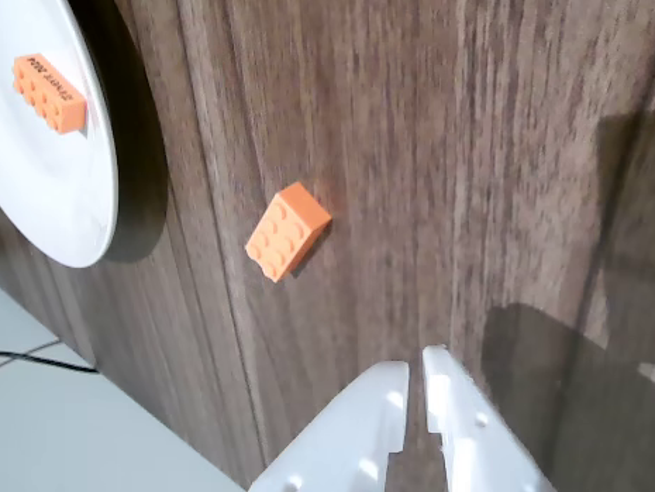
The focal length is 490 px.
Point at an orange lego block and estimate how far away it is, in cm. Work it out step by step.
Pixel: (295, 219)
Edge pixels: (264, 215), (307, 247)
Apparent span = sqrt((307 - 264)^2 + (247 - 215)^2) = 54 px
Real span ≈ 1.9 cm
Distance = focal length * real span / apparent span = 490 * 1.9 / 54 = 17.2 cm
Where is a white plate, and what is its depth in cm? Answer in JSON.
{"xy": [54, 182], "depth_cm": 27.1}
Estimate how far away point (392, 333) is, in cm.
16.4
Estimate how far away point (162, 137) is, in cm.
20.6
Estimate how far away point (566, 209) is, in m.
0.113
